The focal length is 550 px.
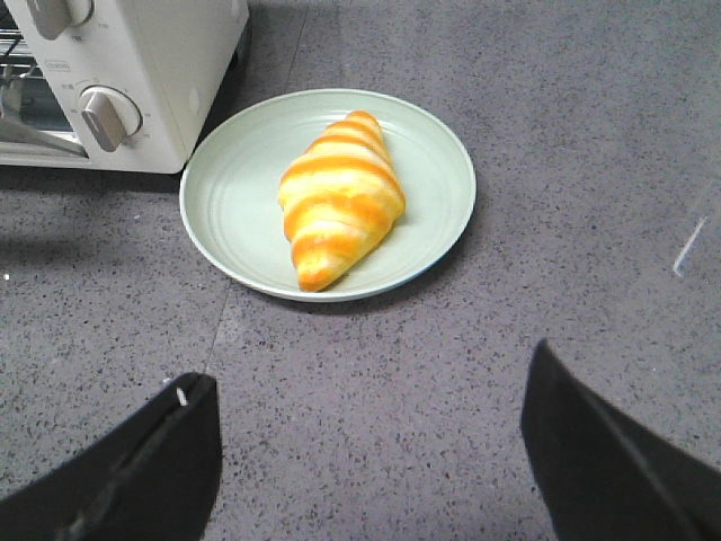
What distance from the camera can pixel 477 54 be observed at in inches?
19.87

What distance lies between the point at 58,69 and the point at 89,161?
0.073m

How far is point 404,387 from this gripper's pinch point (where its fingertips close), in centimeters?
19.6

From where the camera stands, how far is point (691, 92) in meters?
0.462

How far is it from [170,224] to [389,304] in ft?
0.539

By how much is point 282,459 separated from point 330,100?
0.269 meters

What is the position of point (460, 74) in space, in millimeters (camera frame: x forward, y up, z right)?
(487, 160, 90)

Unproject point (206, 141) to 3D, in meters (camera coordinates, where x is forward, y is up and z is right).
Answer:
(0.394, 0.082, -0.107)

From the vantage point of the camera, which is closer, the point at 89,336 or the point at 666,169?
the point at 89,336

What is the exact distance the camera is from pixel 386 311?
338mm

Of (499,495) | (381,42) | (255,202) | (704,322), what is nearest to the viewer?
(499,495)

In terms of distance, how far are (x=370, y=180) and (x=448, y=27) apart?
0.897 ft

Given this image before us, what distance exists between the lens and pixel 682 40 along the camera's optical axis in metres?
0.511

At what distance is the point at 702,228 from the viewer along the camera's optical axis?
372 millimetres

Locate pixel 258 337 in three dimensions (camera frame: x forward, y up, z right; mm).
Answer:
(329, -47, -58)

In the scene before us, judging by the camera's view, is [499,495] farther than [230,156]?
No

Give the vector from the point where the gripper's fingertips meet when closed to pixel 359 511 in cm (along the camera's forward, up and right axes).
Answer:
(15.2, -9.0, -0.2)

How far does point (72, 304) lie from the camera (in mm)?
347

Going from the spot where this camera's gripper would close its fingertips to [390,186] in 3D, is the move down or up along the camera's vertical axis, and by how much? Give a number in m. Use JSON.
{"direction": "up", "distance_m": 0.076}

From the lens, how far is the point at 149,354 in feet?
1.064

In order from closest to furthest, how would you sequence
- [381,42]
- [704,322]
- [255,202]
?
[704,322] < [255,202] < [381,42]

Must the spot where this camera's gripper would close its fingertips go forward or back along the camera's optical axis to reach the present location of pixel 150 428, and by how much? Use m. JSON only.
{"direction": "back", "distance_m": 0.028}

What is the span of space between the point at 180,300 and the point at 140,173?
0.415ft

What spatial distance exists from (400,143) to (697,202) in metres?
0.210

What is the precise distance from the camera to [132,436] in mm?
87

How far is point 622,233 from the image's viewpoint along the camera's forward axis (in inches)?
14.60

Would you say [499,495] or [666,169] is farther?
[666,169]
